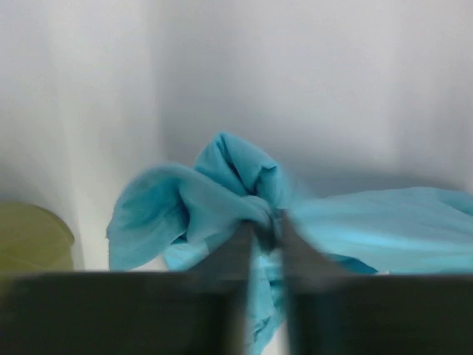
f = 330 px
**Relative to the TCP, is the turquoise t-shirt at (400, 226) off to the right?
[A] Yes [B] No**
A

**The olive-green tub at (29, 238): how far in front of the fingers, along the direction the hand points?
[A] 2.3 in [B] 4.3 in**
A

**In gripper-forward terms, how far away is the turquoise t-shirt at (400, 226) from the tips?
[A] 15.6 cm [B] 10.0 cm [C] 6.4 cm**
B

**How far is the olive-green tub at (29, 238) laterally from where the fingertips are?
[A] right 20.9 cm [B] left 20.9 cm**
B

